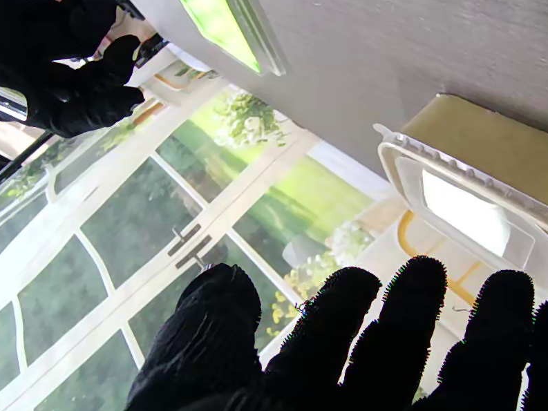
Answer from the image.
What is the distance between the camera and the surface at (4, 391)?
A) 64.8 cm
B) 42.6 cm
A) 64.8 cm
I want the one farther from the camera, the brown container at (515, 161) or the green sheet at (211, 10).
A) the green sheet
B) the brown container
A) the green sheet
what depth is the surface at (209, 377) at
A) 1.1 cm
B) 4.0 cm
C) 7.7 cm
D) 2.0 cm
C) 7.7 cm
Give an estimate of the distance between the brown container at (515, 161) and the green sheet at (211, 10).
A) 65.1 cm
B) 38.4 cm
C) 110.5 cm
B) 38.4 cm
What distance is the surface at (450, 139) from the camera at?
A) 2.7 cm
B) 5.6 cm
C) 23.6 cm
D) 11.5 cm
C) 23.6 cm
